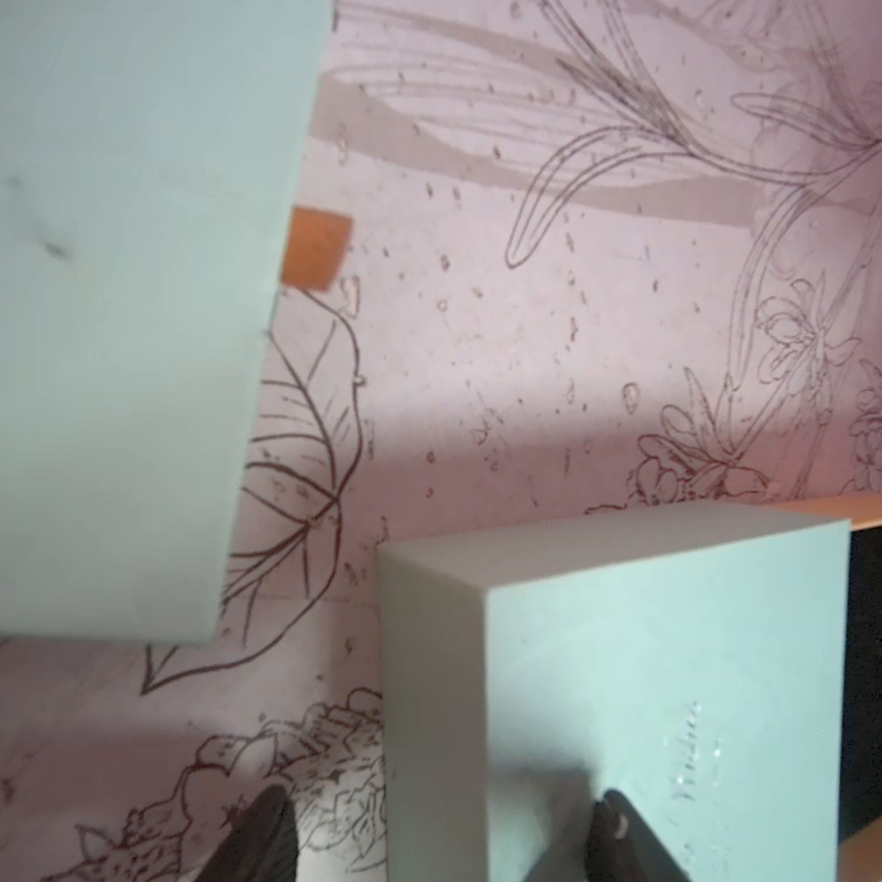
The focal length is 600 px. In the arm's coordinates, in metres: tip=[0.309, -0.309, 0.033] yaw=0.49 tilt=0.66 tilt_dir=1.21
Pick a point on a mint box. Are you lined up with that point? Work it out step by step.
Mint box: at (661, 702)
Spot straight below the gripper: (442, 824)
Offset right in the image ≈ 0.033 m
Offset up in the image ≈ 0.017 m
Image right, in the arm's axes = (cos(yaw), sin(yaw)) = (cos(0.49), sin(0.49)) = (0.882, 0.471)
Image up, in the arm's axes = (-sin(yaw), cos(yaw)) = (-0.471, 0.882)
Move = offset right × image right + offset up × image up = 0.033 × (0.882, 0.471) + 0.017 × (-0.471, 0.882) = (0.021, 0.031) m
Target = tip + move = (0.309, -0.309) + (0.021, 0.031) = (0.330, -0.278) m
Length of the move = √(0.021² + 0.031²) = 0.037 m
Lined up (within 0.02 m)? 0.037 ≥ 0.02, so no
